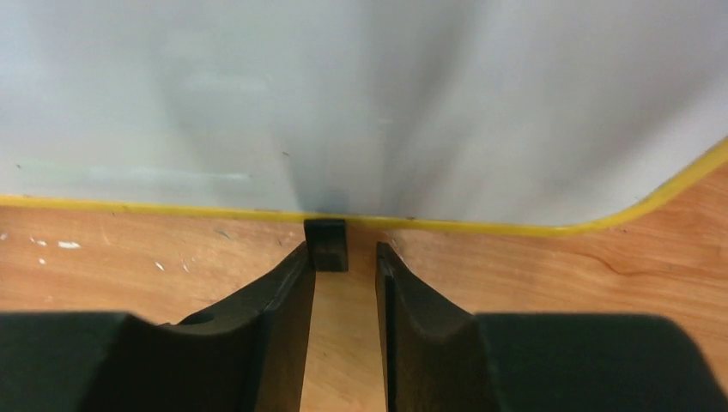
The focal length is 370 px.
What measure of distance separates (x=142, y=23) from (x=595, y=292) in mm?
216

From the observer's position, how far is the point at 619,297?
15.6cm

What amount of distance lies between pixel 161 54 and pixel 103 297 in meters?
0.103

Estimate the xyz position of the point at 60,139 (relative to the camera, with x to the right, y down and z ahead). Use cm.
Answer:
(-12.1, -2.6, 14.8)

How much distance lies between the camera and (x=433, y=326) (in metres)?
0.069

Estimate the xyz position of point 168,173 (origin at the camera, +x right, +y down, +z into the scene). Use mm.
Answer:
(-78, -12, 149)

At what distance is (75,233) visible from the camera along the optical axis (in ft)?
0.496

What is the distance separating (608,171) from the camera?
0.151m

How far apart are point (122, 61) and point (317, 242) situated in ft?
0.348

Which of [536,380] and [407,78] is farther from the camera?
[407,78]

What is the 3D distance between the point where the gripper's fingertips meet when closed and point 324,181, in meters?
0.030

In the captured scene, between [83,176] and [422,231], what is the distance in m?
0.141

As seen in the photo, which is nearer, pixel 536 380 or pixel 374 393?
pixel 536 380

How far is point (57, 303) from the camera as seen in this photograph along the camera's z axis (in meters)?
0.154

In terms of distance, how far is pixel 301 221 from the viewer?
152 mm

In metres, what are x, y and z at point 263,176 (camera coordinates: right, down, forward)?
(-0.039, -0.011, 0.150)

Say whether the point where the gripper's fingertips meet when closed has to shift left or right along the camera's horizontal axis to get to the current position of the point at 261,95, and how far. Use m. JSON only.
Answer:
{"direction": "left", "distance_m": 0.034}

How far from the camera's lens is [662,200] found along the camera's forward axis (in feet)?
0.501

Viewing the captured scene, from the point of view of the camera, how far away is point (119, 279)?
0.153m

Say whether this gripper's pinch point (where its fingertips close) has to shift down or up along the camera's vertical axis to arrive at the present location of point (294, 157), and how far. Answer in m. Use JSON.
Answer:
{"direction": "up", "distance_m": 0.038}

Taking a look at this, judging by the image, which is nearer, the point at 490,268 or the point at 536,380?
the point at 536,380

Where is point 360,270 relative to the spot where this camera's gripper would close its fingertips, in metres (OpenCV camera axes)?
(0.006, 0.008, 0.005)

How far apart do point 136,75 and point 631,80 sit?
200 mm

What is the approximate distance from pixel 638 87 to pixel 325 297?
154mm

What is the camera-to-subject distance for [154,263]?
0.153m
